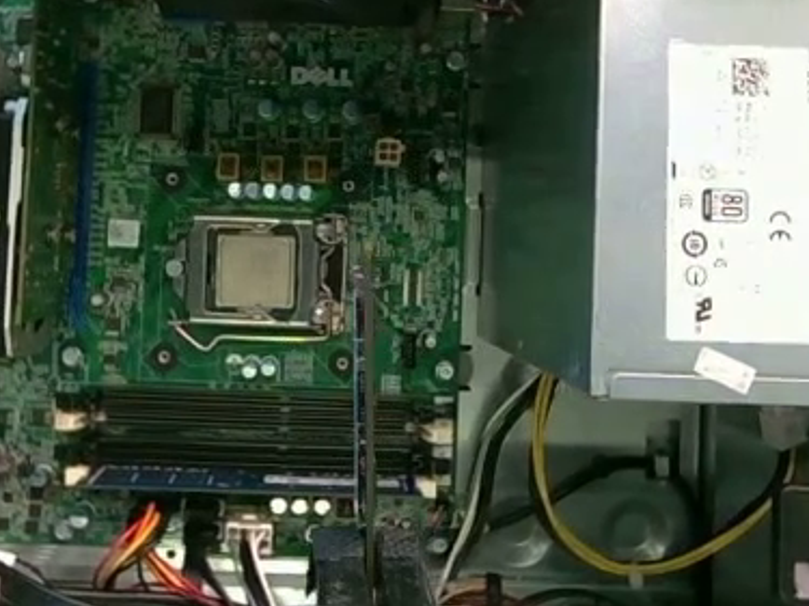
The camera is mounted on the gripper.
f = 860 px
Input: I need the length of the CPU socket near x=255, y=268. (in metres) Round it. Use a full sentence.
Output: Lengthwise, the CPU socket near x=255, y=268 comes in at around 0.07 metres.
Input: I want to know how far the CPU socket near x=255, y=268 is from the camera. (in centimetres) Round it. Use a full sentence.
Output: Relative to the camera, the CPU socket near x=255, y=268 sits at a depth of 36 centimetres.
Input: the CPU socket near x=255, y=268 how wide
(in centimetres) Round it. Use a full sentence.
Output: In reality, the CPU socket near x=255, y=268 is 4 centimetres wide.
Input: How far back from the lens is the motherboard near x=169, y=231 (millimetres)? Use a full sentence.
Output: From the viewpoint of this photo, the motherboard near x=169, y=231 is 361 millimetres away.
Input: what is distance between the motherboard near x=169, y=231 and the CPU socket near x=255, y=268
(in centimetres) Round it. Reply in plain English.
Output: Straight-line distance, the motherboard near x=169, y=231 to the CPU socket near x=255, y=268: 4 centimetres.
